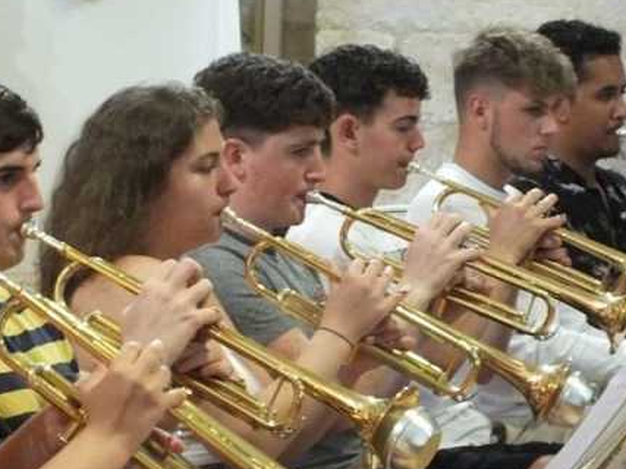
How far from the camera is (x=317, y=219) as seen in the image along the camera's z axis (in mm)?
5919

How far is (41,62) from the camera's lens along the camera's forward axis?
26.6 ft

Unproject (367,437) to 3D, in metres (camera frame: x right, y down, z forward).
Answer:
(0.07, 0.28, 4.10)

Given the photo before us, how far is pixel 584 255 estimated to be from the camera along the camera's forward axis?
6.52m

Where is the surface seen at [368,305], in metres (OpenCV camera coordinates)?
(0.09, 0.11, 4.57)

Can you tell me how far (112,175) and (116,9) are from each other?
3733 millimetres

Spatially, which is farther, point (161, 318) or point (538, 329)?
point (538, 329)

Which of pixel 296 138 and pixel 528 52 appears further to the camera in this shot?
pixel 528 52

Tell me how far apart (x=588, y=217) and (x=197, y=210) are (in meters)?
2.53

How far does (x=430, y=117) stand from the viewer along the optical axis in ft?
31.6

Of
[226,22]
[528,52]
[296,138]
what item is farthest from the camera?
[226,22]

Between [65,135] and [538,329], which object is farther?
[65,135]

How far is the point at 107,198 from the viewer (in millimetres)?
4570

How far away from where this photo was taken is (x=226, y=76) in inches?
213

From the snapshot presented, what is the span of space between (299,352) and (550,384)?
0.41 meters

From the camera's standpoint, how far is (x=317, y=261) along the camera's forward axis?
16.3ft

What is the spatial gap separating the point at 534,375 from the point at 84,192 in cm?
80

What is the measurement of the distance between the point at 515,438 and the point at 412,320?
5.40ft

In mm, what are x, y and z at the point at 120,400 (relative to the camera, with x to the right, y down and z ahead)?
(-215, 186, 3345)

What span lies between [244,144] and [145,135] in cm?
71

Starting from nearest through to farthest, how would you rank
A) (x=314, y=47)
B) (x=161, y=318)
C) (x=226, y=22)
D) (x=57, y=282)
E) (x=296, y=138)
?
1. (x=161, y=318)
2. (x=57, y=282)
3. (x=296, y=138)
4. (x=226, y=22)
5. (x=314, y=47)

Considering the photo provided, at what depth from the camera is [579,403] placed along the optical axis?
4.83m

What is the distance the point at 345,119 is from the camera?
6.16m
